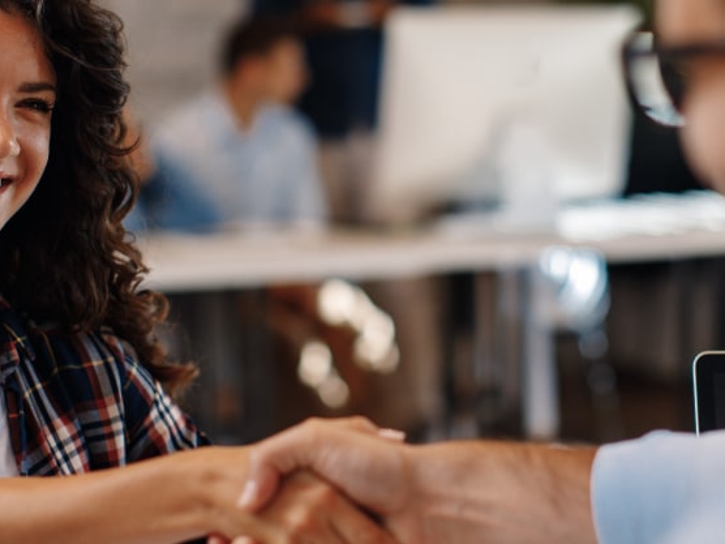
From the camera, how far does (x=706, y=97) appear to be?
0.46 metres

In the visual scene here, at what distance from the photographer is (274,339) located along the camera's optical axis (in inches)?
116

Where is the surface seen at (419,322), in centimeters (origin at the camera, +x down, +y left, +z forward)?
(12, -14, 338)

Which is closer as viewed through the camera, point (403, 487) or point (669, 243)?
point (403, 487)

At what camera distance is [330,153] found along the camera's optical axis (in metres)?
4.32

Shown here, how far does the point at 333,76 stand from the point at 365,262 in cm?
178

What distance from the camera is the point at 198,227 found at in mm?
3001

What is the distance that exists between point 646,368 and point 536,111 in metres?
0.55

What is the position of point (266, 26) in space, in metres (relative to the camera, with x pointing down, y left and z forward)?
(-0.56, 0.22, 3.21)

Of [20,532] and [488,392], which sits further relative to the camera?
[488,392]

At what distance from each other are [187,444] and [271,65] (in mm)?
2301

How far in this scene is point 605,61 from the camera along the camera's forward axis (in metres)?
2.41

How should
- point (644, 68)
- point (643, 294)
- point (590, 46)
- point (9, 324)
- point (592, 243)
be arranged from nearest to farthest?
1. point (644, 68)
2. point (9, 324)
3. point (590, 46)
4. point (592, 243)
5. point (643, 294)

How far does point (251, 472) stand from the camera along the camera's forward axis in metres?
0.56

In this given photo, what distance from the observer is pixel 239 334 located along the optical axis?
2977 millimetres

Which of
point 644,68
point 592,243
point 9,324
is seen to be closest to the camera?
point 644,68

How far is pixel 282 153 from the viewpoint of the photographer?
109 inches

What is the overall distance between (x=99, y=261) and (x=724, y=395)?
0.30 m

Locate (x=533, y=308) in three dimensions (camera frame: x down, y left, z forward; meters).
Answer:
(0.08, -0.39, 3.15)

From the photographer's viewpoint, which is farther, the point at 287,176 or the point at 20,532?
the point at 287,176

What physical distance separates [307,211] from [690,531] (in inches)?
96.6

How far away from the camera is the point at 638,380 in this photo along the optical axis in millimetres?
2437

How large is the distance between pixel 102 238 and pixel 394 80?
203cm
